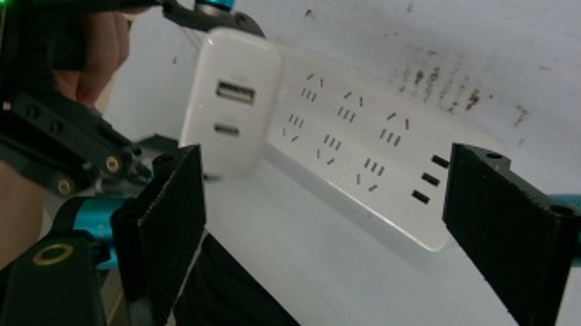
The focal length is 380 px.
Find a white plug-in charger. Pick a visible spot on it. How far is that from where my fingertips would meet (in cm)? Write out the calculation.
Where the fingertips would meet: pixel (315, 168), depth: about 11.2 cm
White plug-in charger: pixel (254, 61), depth: about 14.7 cm
Forward = object depth - fingertip depth = 14.7 - 11.2 = 3.5 cm
Right of the fingertips: about -2.1 cm
Down from the fingertips: about -4.0 cm
Straight-line distance = sqrt(forward^2 + right^2 + down^2) = sqrt(3.5^2 + (-2.1)^2 + (-4.0)^2) = 5.7 cm
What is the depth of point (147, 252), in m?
0.071
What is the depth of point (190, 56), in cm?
47.2
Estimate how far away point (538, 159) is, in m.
0.247
